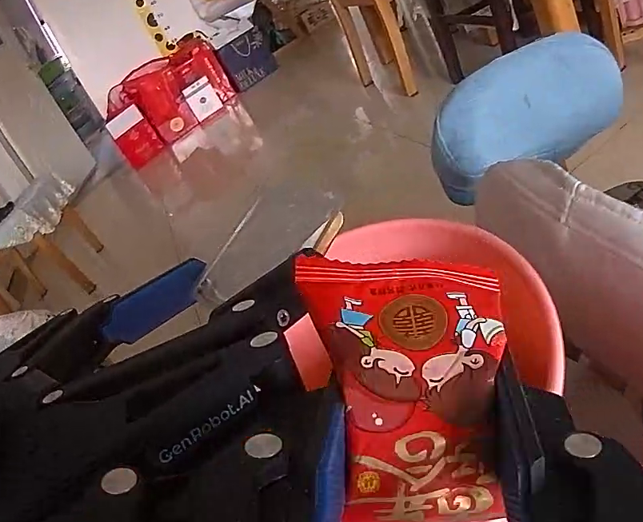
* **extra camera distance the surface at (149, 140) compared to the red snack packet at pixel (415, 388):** 2.6 m.
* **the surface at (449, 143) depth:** 0.4 m.
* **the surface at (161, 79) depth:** 2.5 m.
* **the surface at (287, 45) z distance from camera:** 3.1 m.
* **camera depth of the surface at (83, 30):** 2.6 m.
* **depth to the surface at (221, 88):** 2.8 m.
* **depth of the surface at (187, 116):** 2.7 m.
